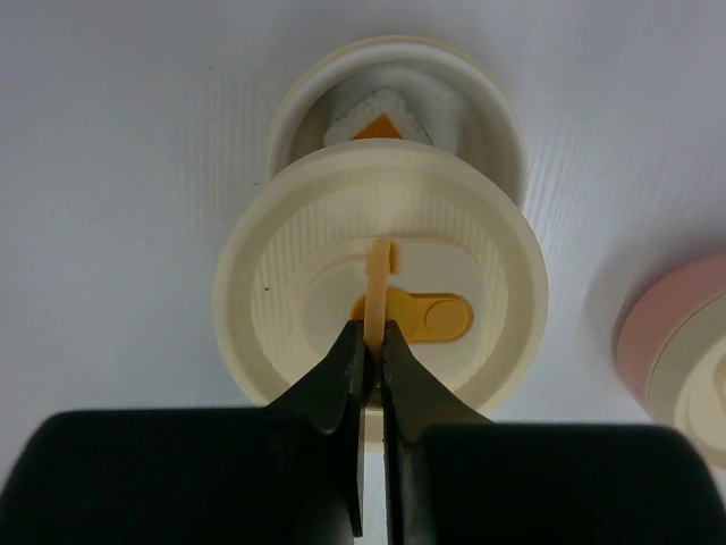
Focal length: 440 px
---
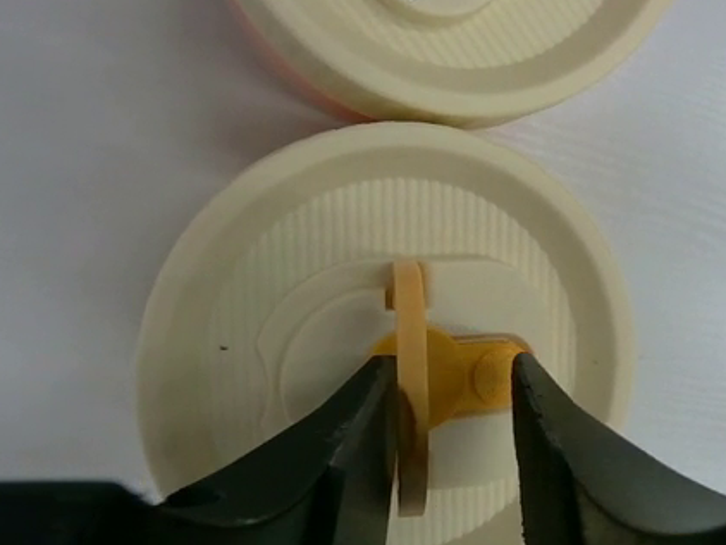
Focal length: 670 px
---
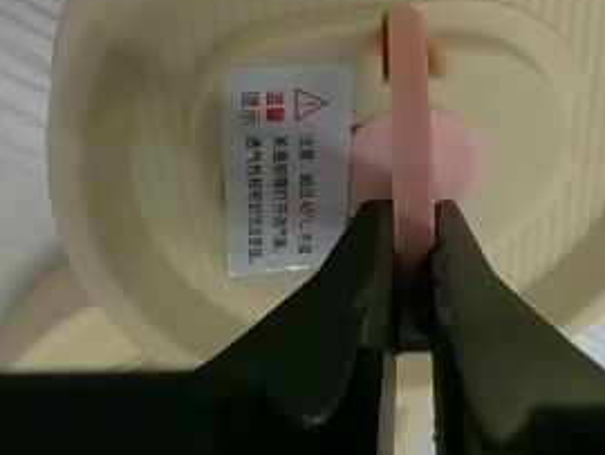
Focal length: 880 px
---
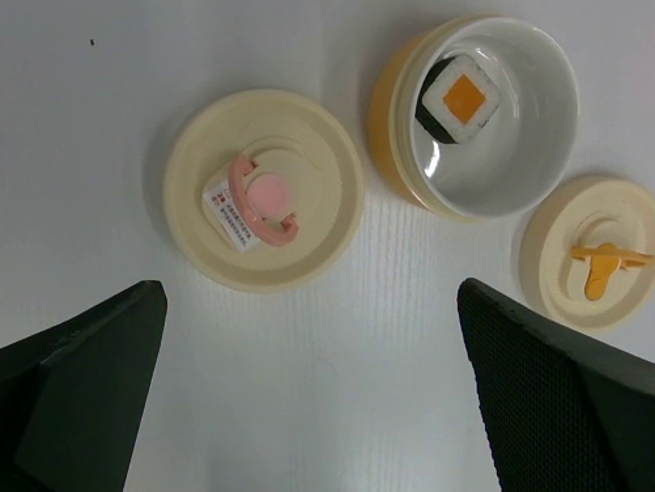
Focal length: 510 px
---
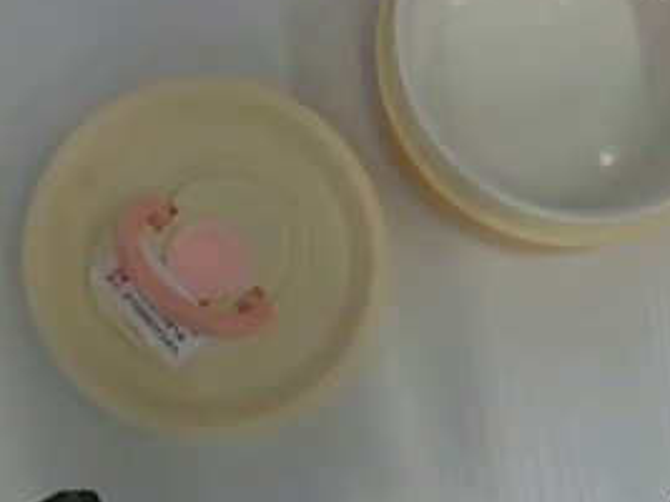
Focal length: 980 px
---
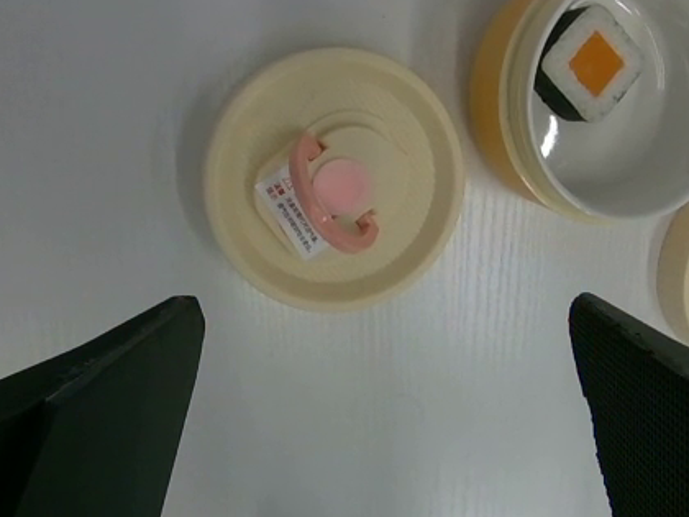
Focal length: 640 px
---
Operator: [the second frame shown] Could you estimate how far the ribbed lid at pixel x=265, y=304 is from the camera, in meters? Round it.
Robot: 0.15
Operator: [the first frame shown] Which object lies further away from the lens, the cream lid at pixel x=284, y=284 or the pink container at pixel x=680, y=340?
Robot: pink container
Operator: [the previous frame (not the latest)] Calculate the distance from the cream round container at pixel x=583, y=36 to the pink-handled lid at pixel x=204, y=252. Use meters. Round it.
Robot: 0.14
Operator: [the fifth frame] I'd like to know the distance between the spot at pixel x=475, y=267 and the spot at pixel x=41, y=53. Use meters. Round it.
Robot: 0.16
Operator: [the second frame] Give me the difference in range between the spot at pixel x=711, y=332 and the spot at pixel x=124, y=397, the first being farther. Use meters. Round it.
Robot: 0.03
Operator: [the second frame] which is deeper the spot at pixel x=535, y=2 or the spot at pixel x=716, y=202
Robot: spot at pixel x=716, y=202
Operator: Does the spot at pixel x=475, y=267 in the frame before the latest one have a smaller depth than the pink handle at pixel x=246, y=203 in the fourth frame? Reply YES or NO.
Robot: NO
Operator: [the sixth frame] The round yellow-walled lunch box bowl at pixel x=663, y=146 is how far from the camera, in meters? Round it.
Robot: 0.30
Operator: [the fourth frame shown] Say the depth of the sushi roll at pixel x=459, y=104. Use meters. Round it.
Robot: 0.29
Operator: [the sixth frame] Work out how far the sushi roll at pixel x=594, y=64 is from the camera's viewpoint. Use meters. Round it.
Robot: 0.27
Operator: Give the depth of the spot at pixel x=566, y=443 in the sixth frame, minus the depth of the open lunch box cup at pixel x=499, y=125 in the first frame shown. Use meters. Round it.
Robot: 0.18
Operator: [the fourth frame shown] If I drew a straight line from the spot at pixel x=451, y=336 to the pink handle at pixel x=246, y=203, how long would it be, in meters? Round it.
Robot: 0.19
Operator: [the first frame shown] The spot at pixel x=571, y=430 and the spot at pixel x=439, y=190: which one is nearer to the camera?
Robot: spot at pixel x=571, y=430
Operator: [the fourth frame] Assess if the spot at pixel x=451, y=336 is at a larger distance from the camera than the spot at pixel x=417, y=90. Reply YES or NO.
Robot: YES
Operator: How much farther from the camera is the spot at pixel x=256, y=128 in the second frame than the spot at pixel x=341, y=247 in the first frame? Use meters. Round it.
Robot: 0.04
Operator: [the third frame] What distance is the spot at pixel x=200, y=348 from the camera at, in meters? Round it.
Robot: 0.16
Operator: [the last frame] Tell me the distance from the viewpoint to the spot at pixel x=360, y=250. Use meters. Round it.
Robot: 0.27
